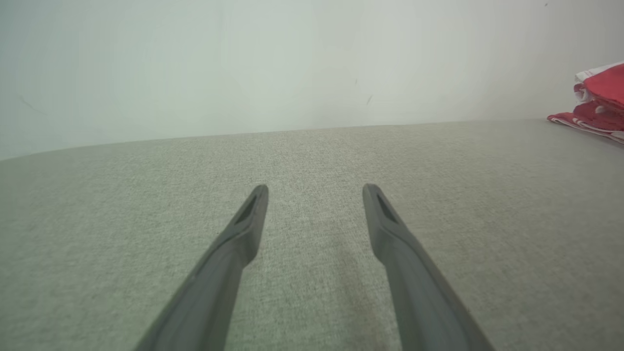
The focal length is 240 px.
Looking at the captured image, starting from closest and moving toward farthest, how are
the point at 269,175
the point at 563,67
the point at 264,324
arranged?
the point at 264,324, the point at 269,175, the point at 563,67

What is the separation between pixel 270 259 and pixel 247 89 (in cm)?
37.3

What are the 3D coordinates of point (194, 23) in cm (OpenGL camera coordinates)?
(-18.1, 24.9, -35.2)

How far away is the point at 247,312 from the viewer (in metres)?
0.10

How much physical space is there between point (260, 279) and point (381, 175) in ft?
0.42

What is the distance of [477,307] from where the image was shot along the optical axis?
10.8 cm

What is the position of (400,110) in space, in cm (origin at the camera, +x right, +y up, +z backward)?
(19.0, 16.4, -51.1)

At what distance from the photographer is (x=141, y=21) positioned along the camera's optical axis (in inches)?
13.18

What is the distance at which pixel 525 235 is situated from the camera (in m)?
0.15

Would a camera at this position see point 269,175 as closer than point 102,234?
No

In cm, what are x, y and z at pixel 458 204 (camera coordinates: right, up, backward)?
(10.4, -1.3, -16.8)

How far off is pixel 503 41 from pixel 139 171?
686 millimetres

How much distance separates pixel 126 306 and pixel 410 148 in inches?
10.06

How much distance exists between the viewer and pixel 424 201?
170 millimetres

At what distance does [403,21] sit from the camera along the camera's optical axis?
0.42 m

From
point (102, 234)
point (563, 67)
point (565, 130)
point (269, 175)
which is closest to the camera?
point (102, 234)

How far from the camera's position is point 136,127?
0.41 meters

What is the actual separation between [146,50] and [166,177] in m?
0.29

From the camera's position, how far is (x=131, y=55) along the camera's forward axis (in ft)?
1.16

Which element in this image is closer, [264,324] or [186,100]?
[264,324]

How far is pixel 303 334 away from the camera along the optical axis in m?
0.10

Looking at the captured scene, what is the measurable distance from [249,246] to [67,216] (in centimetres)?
16.6
